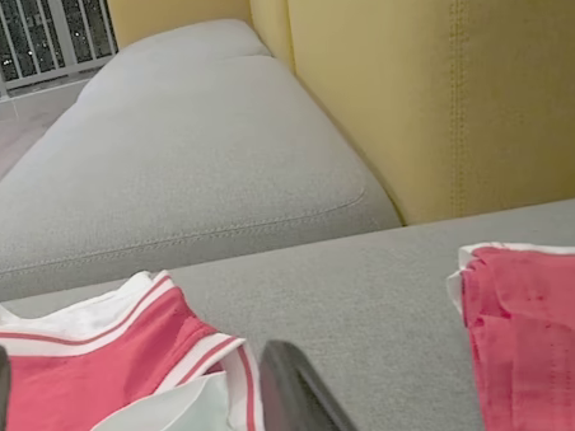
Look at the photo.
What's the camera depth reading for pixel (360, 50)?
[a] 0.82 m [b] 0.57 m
a

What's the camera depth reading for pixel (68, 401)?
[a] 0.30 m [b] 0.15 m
a

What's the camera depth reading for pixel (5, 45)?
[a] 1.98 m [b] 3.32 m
b

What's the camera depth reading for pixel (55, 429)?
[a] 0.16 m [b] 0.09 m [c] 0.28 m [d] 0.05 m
c

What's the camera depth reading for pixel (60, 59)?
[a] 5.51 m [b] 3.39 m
b

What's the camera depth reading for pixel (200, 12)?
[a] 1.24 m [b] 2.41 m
b

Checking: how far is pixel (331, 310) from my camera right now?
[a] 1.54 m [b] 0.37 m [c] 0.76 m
b

